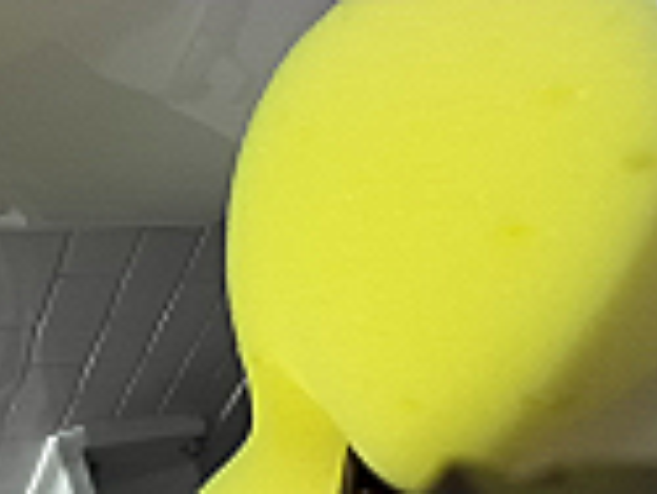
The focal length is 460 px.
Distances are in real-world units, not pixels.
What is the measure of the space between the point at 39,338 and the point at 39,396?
0.394 ft

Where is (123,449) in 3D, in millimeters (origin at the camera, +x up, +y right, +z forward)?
(-346, -350, 766)

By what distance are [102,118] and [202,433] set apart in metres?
0.763

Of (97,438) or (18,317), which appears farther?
(97,438)

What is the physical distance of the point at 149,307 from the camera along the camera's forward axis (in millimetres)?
650

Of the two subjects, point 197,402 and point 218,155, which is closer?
point 218,155

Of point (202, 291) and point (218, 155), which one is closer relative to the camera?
point (218, 155)

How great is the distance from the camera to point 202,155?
0.326 m

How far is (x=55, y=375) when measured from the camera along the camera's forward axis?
630mm

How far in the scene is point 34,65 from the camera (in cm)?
24.5

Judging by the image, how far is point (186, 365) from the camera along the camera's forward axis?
776 mm

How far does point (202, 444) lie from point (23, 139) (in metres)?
0.799

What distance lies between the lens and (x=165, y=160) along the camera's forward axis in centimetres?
31.8

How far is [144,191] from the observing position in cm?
32.8

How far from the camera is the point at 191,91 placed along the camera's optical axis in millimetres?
291

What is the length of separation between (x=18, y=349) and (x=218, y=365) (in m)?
0.334

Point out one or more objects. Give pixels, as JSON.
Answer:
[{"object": "big yellow sponge", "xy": [465, 249]}]

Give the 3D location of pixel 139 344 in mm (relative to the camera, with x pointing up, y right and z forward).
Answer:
(-147, -287, 684)
